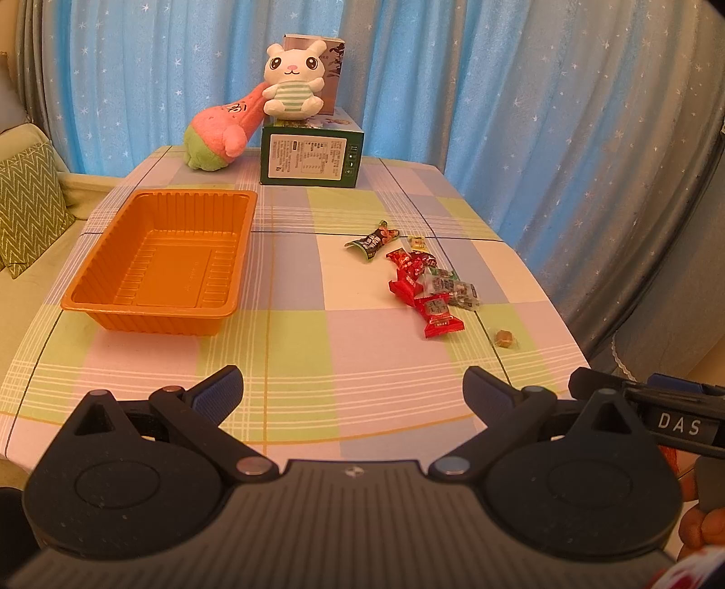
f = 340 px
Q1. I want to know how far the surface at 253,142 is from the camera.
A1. Approximately 792 mm.

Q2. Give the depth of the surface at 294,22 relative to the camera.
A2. Approximately 726 mm.

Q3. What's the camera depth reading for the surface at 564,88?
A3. Approximately 744 mm.

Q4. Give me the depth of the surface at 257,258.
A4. Approximately 484 mm.

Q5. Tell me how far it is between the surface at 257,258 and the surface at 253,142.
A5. Approximately 466 mm.

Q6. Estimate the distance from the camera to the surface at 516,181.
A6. Approximately 938 mm.

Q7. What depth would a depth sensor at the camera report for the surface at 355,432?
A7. Approximately 311 mm.

